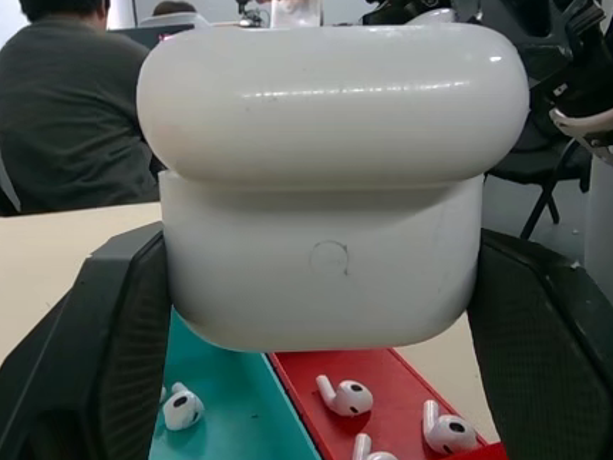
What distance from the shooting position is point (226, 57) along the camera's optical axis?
76 millimetres

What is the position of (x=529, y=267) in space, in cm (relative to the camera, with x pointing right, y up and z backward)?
(3.1, -0.5, -8.0)

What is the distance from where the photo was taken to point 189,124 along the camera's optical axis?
75 mm

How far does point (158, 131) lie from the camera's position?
0.257 feet

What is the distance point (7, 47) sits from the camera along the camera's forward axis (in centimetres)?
92.4

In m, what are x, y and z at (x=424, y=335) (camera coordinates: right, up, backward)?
(0.019, -0.017, -0.093)

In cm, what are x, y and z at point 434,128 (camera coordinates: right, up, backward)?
(1.7, 1.4, -7.6)

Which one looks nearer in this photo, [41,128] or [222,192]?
[222,192]

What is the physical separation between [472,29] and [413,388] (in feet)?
0.847

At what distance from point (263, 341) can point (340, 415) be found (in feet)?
0.695

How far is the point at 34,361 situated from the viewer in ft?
0.209

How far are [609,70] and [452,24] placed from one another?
0.181 meters

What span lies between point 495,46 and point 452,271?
0.035 m

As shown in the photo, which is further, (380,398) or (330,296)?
(380,398)

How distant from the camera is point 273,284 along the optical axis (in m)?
0.087

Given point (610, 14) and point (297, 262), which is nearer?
point (297, 262)

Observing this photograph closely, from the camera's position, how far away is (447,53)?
78 millimetres

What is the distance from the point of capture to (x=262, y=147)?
76 millimetres

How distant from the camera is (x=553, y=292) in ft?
0.242

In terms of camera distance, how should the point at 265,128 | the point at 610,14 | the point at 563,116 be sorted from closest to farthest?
the point at 265,128 → the point at 610,14 → the point at 563,116

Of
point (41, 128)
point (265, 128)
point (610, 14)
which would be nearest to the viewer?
point (265, 128)

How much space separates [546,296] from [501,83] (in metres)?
0.030

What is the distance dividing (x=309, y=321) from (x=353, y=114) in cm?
3.4
